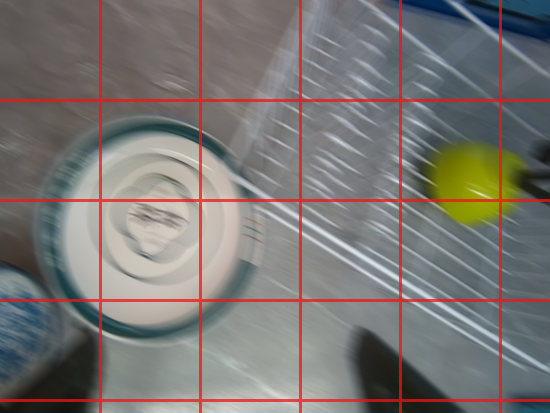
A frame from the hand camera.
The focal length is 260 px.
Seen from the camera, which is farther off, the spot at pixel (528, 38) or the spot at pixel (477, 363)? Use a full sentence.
Comparing the spot at pixel (528, 38) with the spot at pixel (477, 363), the object at greater depth is the spot at pixel (528, 38).

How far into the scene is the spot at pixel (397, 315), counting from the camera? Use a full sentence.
The estimated depth of the spot at pixel (397, 315) from the camera is 15.0 inches.

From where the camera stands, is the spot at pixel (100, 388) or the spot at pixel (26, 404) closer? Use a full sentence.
Weighing the spot at pixel (100, 388) against the spot at pixel (26, 404) for camera distance, the nearer is the spot at pixel (26, 404).

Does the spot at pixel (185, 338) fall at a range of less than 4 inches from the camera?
no

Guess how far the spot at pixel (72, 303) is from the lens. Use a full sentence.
From the lens, the spot at pixel (72, 303) is about 7.8 inches away.

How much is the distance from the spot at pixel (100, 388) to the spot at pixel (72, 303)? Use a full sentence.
As the crow flies, the spot at pixel (100, 388) to the spot at pixel (72, 303) is 3.7 inches.

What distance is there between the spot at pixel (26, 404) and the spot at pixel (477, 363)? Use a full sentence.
The spot at pixel (26, 404) and the spot at pixel (477, 363) are 20.3 inches apart.

